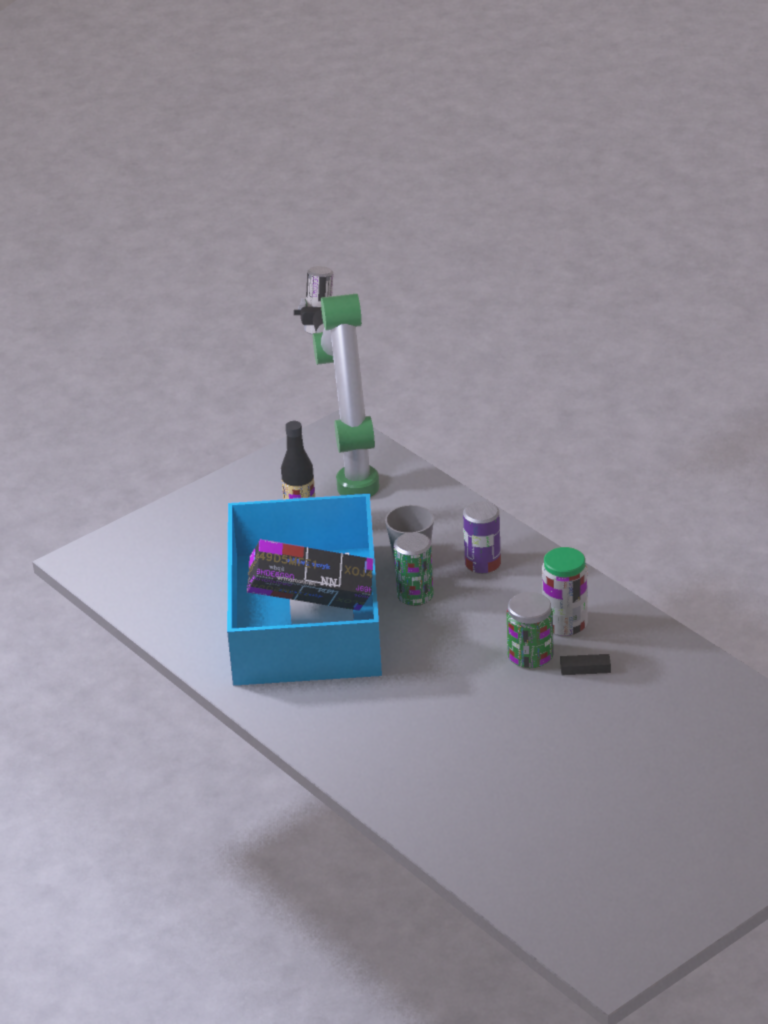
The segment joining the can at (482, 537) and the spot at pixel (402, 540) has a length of 16cm.
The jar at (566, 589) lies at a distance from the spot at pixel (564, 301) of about 254cm.
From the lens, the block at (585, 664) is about 456cm away.
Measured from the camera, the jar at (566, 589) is 459cm away.
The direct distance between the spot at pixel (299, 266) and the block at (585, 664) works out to 290cm.
